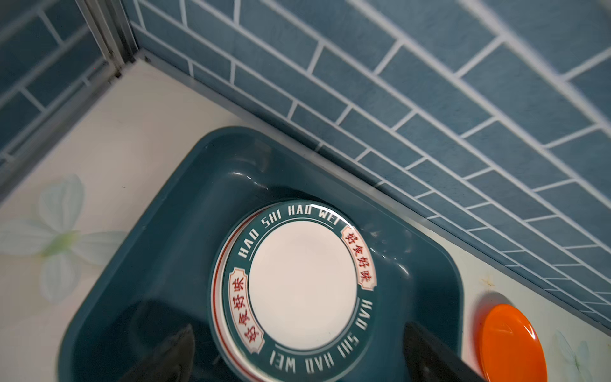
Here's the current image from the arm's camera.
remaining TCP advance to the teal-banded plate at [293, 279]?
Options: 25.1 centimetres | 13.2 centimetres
13.2 centimetres

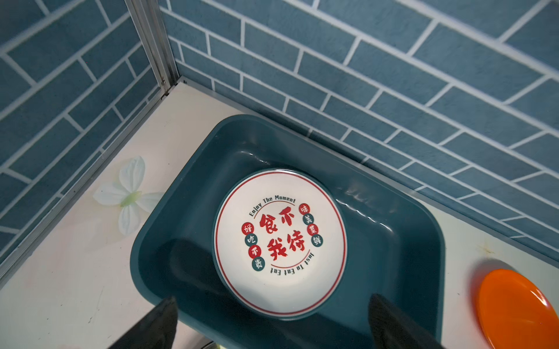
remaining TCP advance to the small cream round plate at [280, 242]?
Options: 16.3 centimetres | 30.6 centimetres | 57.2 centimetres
16.3 centimetres

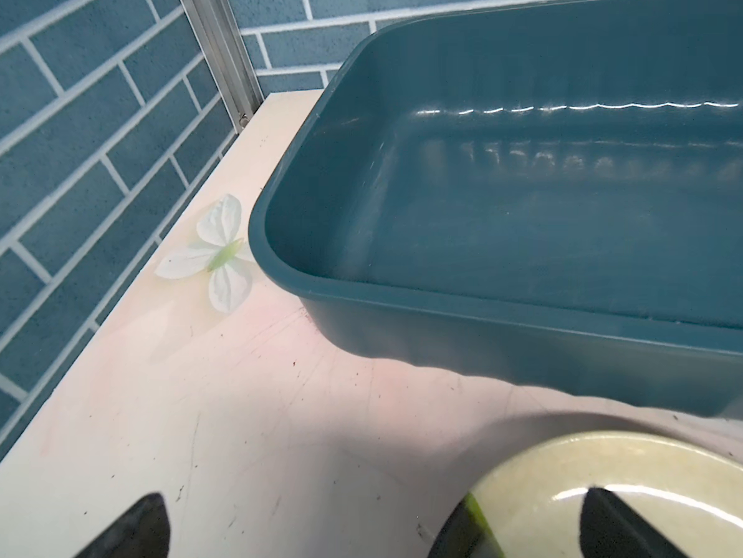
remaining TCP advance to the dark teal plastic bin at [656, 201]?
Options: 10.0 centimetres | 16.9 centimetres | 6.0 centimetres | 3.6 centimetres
16.9 centimetres

